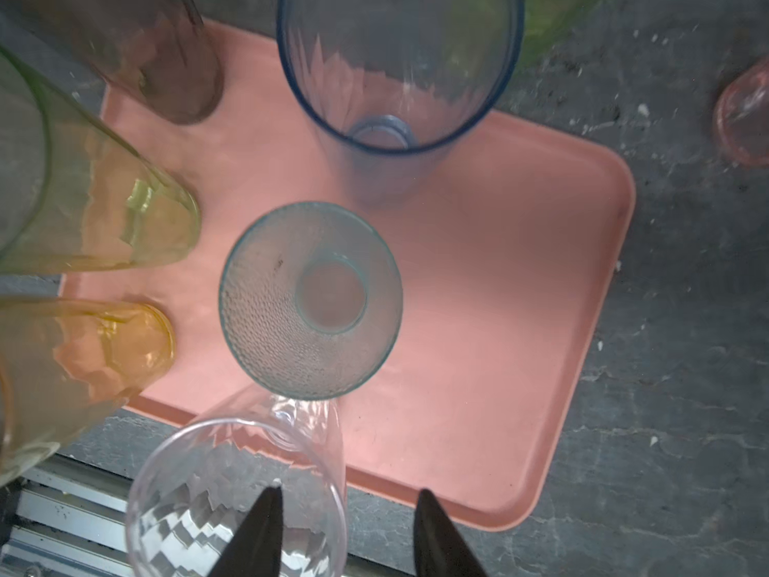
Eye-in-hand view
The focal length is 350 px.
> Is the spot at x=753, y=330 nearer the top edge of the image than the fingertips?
yes
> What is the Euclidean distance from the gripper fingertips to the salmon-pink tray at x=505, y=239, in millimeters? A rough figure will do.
221
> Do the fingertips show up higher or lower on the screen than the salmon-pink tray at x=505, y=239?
lower
